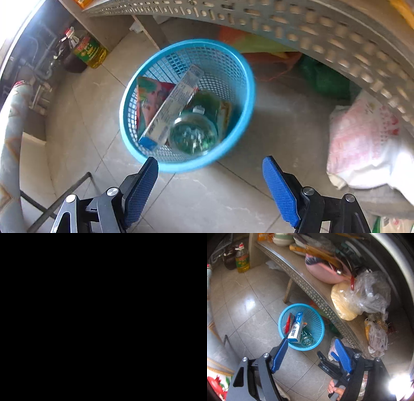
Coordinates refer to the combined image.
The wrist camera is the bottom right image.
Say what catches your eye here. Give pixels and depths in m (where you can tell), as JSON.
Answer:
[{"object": "blue mesh waste basket", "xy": [317, 323]}, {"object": "oil bottle", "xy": [242, 261]}, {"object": "pink basin", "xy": [323, 272], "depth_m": 0.273}, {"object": "clear glass bottle", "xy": [307, 340]}, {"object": "red wrapper", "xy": [288, 323], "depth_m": 0.375}]

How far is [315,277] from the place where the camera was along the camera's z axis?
335 millimetres

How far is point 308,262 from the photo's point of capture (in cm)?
18.5

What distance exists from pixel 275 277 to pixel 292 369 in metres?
0.83

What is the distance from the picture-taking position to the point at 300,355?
1.791 ft

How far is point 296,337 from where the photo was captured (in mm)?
355

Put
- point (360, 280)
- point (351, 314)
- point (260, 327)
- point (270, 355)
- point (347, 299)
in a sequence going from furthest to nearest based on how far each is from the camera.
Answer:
point (260, 327) > point (351, 314) > point (347, 299) > point (360, 280) > point (270, 355)

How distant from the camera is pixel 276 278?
665 millimetres

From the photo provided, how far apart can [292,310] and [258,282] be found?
0.51 m

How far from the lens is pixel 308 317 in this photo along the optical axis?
20.75 inches

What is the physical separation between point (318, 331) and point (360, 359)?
15.98 inches

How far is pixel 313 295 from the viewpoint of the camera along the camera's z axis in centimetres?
33.5

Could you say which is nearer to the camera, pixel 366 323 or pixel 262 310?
pixel 366 323

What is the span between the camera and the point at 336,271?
0.890 ft

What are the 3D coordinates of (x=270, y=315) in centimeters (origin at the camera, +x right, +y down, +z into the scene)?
(-30.6, -3.5, 54.4)

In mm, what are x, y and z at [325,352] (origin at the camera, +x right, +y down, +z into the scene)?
(132, 284, 644)

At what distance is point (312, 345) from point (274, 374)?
1.180 ft

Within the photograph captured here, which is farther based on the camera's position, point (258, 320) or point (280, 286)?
point (280, 286)
